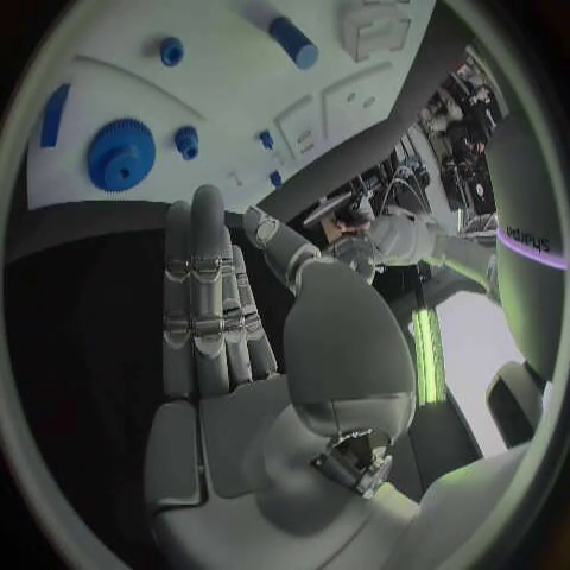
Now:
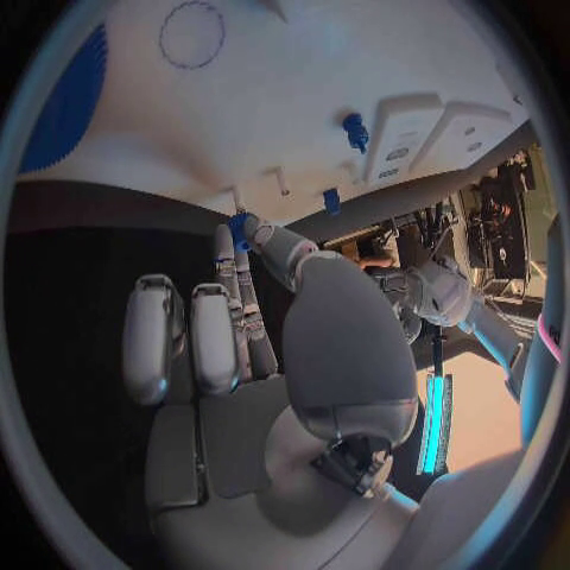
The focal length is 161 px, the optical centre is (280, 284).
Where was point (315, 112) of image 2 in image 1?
[242, 140]
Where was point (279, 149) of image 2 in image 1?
[230, 162]
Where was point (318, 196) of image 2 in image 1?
[267, 179]
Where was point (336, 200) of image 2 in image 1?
[278, 179]
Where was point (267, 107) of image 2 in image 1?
[219, 148]
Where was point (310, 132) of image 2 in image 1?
[244, 149]
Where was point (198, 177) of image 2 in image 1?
[192, 188]
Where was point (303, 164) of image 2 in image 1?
[247, 164]
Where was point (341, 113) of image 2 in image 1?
[256, 134]
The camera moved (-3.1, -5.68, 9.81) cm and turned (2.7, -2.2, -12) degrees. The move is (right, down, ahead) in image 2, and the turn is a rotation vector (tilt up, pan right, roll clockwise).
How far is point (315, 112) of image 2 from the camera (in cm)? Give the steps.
Match in image 1: (242, 140)
Lens distortion: too large to triangulate
Estimated depth ≈ 7.4 cm
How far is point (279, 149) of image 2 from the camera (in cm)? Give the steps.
Match in image 1: (230, 162)
Lens distortion: too large to triangulate
Estimated depth ≈ 9.9 cm
